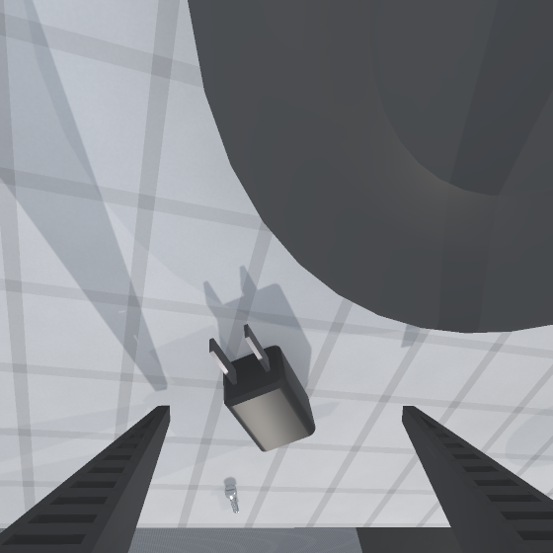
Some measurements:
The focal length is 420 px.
range to the bolt at (231, 494): 201 mm
distance the surface at (47, 317) to the plug at (265, 395): 76 mm
camera range to the plug at (265, 395): 141 mm
the surface at (239, 535) vs the surface at (129, 425) nearer: The surface at (129, 425)
the surface at (438, 278) range from camera: 129 mm
